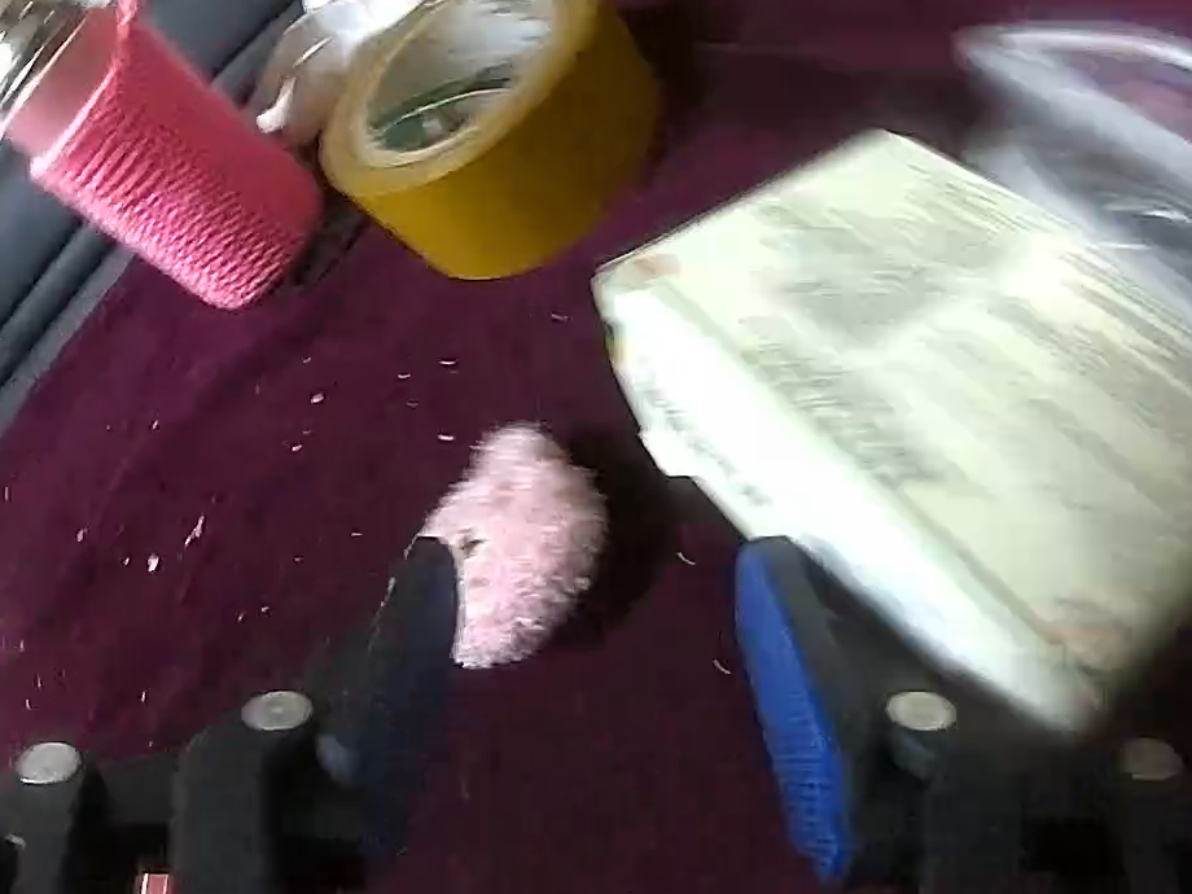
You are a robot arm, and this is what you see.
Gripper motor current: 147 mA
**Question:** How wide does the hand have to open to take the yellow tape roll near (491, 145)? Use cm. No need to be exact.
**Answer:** Approx. 10 centimeters

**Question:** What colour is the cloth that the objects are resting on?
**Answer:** Dark maroon

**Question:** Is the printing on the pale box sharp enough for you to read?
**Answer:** No, the box is blurred and its printing can't be made out.

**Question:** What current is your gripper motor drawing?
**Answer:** 147 mA

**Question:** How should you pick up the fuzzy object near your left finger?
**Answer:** Close the fingers gently around it, since it looks soft and could be squashed.

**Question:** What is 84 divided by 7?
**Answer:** 12

